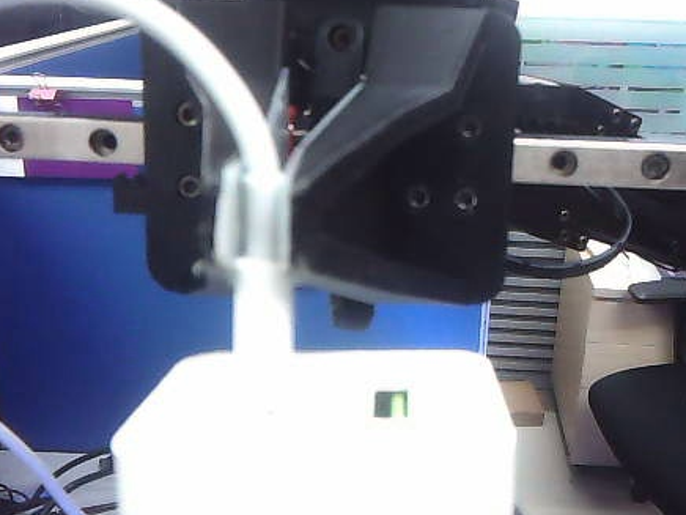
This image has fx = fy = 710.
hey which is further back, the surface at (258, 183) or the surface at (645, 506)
The surface at (645, 506).
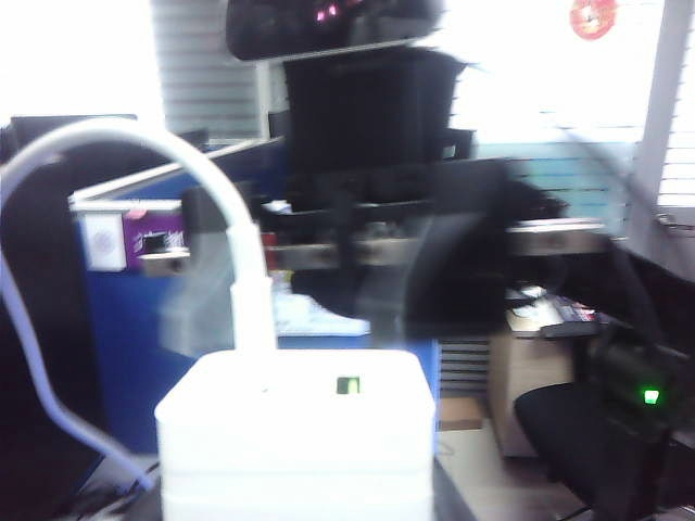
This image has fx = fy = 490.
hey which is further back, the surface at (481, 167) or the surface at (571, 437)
The surface at (571, 437).
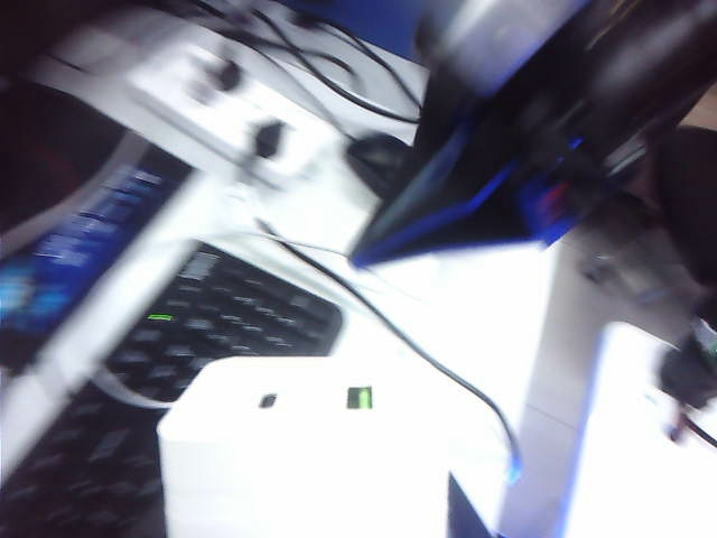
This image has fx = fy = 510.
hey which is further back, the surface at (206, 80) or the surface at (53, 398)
The surface at (206, 80).
